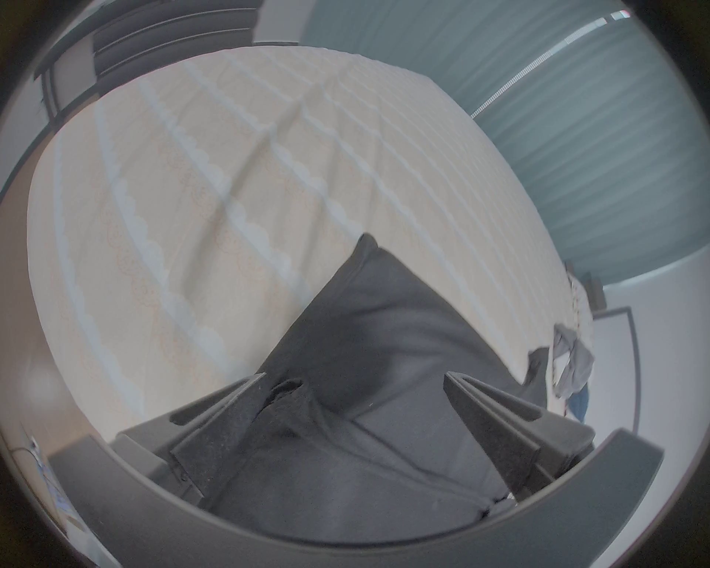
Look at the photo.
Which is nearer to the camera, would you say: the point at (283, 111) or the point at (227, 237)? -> The point at (227, 237).
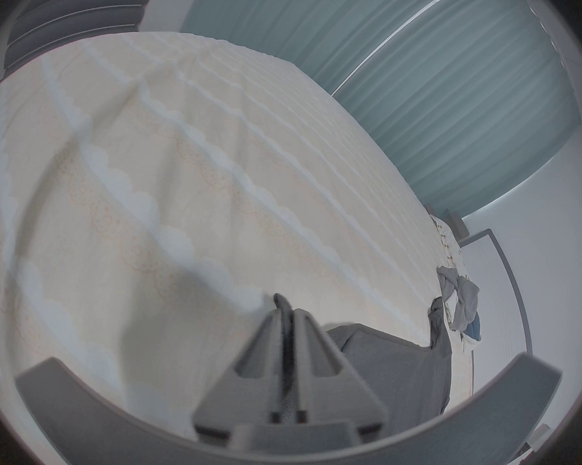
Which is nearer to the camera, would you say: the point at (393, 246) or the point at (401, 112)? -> The point at (393, 246).
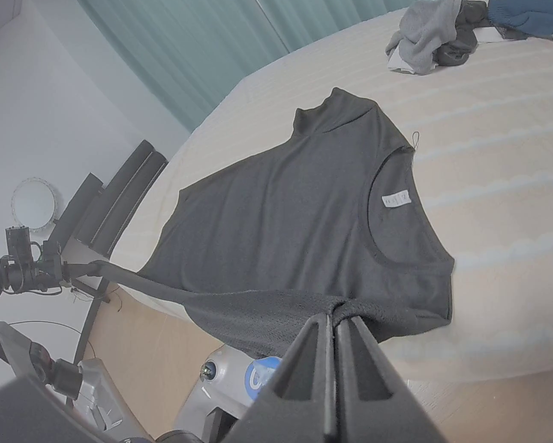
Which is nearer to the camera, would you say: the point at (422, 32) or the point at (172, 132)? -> The point at (422, 32).
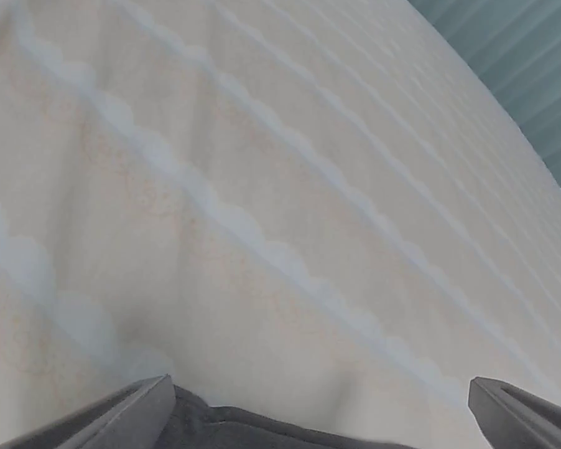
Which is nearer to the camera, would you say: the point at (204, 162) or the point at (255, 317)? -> The point at (255, 317).
